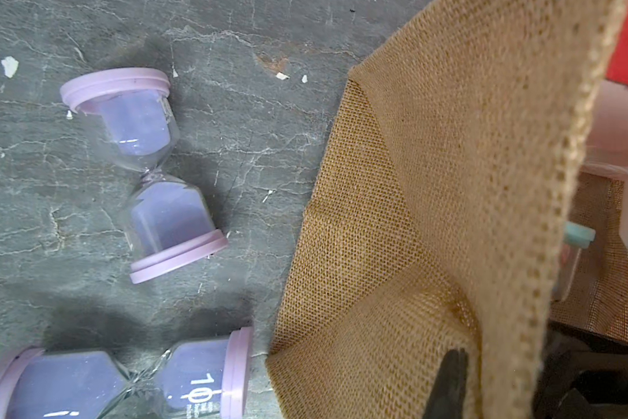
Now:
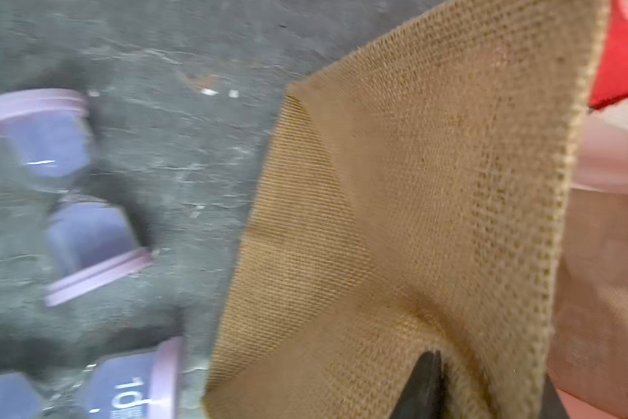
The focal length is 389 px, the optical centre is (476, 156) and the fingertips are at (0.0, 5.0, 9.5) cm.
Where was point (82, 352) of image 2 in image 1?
[160, 331]
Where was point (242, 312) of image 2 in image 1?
[302, 284]
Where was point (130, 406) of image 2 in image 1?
[203, 401]
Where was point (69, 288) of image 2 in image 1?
[150, 267]
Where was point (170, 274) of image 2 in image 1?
[241, 257]
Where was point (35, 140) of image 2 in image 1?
[123, 118]
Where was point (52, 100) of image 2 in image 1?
[139, 79]
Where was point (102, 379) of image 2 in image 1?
[178, 365]
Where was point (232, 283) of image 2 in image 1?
[295, 257]
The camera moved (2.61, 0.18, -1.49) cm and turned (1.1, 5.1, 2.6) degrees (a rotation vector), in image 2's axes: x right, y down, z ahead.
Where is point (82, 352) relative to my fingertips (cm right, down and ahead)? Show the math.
Match in image 1: (160, 331)
Lens distortion: small
With the camera's turn undone = (160, 331) rotated by (-1.1, -5.1, -2.6) degrees = (104, 371)
Disparity in x = 104 - 82 = 22 px
Pixels from centre = 104 - 476 = -372 px
Depth = (focal length * move right - pixels from centre * move ahead) / disparity = (389 * 2.61 - (-372) * (-1.49)) / 22 = (1015.29 - 554.28) / 22 = 461.01 / 22 = 21.0 cm
Right of the camera ≈ -21.4 cm
Down from the camera ≈ 10.0 cm
Offset = (right, down, depth) - fingertips = (-21.4, 10.0, 21.0) - (0.0, 5.0, 9.5) = (-21.4, 5.0, 11.5) cm
Would the fingertips close on that exact spot? no
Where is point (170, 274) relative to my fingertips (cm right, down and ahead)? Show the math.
Match in image 1: (241, 257)
Lens distortion: small
With the camera's turn undone = (241, 257) rotated by (-1.1, -5.1, -2.6) degrees = (195, 284)
Disparity in x = 195 - 170 = 25 px
Pixels from centre = 195 - 476 = -281 px
Depth = (focal length * move right - pixels from centre * move ahead) / disparity = (389 * 2.61 - (-281) * (-1.49)) / 25 = (1015.29 - 418.69) / 25 = 596.6 / 25 = 23.9 cm
Right of the camera ≈ -18.9 cm
Down from the camera ≈ 6.9 cm
Offset = (right, down, depth) - fingertips = (-18.9, 6.9, 23.9) - (0.0, 5.0, 9.5) = (-18.9, 1.9, 14.4) cm
Would the fingertips close on that exact spot? no
